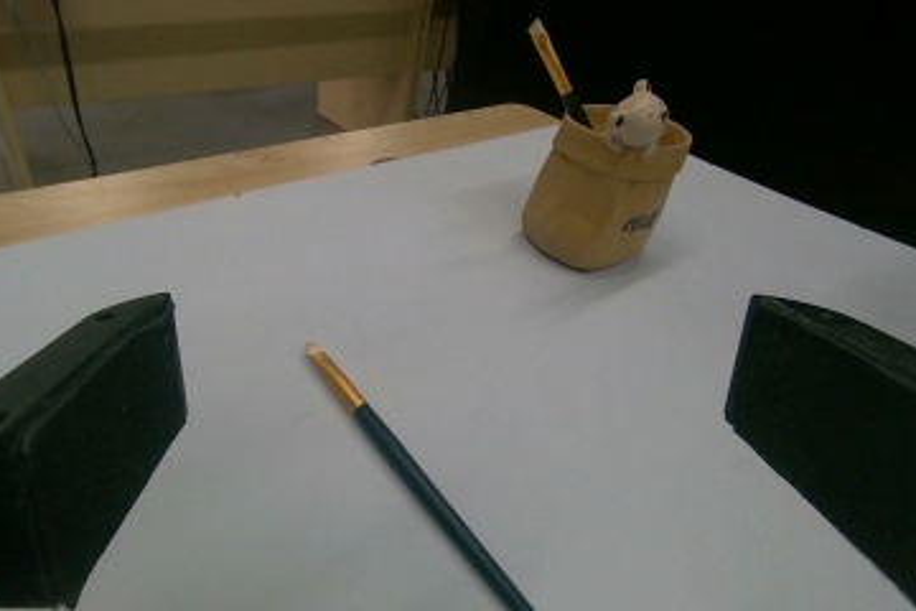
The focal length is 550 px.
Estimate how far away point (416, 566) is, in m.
0.175
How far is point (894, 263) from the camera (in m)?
0.370
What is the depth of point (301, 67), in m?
1.575
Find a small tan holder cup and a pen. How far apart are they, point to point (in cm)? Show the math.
Small tan holder cup: at (596, 199), depth ≈ 30.0 cm
Pen: at (388, 444), depth ≈ 20.5 cm
Difference across the image ≈ 15.7 cm
Depth difference = 30.0 − 20.5 = 9.5 cm
Total distance = √(difference across the image² + depth difference²) = √(15.7² + 9.5²) = 18.4 cm
